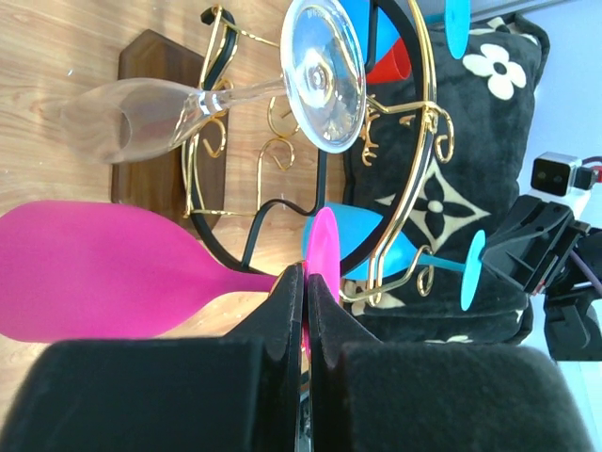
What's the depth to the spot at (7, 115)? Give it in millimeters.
289 mm

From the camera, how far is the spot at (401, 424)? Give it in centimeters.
2.9 cm

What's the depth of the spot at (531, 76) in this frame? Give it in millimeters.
646 mm

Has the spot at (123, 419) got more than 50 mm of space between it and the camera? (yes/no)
No

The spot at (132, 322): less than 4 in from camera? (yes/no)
No

